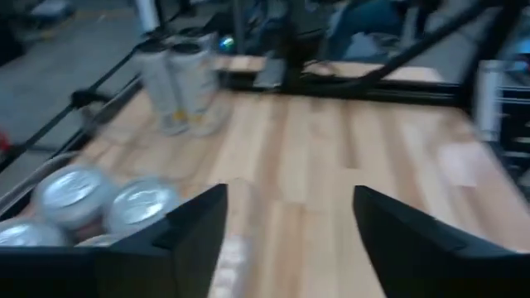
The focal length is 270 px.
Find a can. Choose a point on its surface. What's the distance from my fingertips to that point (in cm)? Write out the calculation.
Where the fingertips would meet: at (292, 199), depth ≈ 11.0 cm
Can: at (151, 50), depth ≈ 43.8 cm
Forward = object depth − fingertip depth = 43.8 − 11.0 = 32.8 cm
Right of the fingertips ≈ -20.0 cm
Down from the fingertips ≈ -18.7 cm
Total distance = √(forward² + right² + down²) = √(32.8² + (-20.0)² + (-18.7)²) = 42.7 cm
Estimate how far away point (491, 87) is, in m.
0.538
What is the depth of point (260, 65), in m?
0.722
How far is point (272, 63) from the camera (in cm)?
69.9
